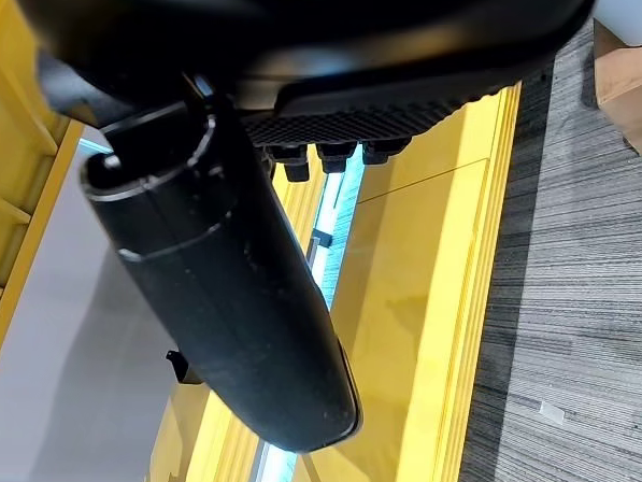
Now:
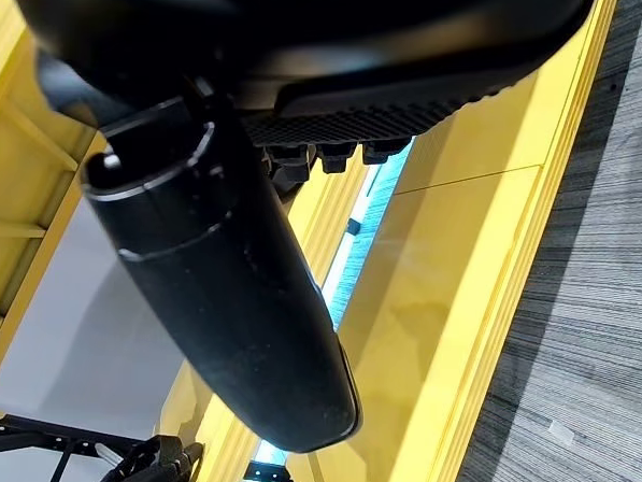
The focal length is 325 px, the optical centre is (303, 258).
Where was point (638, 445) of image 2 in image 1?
[625, 413]
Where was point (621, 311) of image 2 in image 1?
[586, 285]
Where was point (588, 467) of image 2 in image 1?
[583, 443]
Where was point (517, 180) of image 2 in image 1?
[468, 175]
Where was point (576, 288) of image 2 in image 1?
[541, 270]
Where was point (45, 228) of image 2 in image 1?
[3, 284]
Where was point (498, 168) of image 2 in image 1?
[449, 166]
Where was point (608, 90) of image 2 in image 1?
[539, 81]
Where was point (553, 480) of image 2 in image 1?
[552, 461]
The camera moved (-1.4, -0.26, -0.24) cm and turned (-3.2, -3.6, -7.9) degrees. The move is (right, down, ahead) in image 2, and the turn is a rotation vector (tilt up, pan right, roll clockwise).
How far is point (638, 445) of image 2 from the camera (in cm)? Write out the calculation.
Match in image 1: (625, 413)
Lens distortion: too large to triangulate
Depth ≈ 45.6 cm
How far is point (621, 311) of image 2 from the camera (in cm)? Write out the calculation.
Match in image 1: (586, 285)
Lens distortion: small
Corrected for the turn = (586, 285) rotated by (3.2, 3.6, 7.9) degrees = (616, 310)
Shift in x = 616 - 621 = -5 px, too small to triangulate
Depth ≈ 53.7 cm
